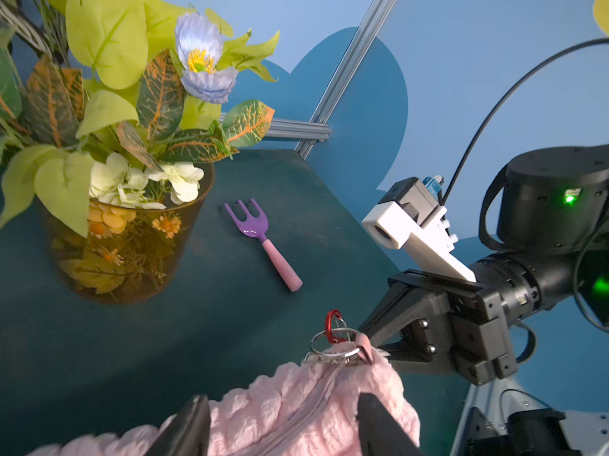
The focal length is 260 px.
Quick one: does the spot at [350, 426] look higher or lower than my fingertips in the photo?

lower

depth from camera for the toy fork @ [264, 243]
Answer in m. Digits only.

0.47

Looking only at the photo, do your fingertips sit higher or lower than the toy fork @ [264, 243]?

lower

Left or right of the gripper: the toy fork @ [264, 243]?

left

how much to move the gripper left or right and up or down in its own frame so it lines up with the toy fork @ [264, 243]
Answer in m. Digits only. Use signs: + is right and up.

(-0.04, -0.11)

